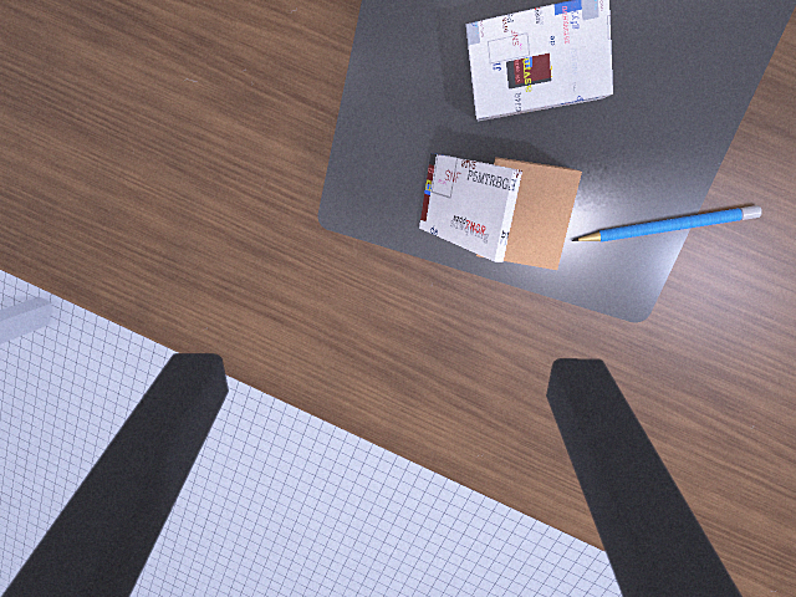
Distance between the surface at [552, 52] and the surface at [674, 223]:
0.158 m
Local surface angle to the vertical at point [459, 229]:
40 deg
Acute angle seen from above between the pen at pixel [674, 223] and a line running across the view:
12 deg
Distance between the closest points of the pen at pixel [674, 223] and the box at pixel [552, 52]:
0.098 m
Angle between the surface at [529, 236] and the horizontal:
0 deg
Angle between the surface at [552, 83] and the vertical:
90 deg
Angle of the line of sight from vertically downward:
20 deg
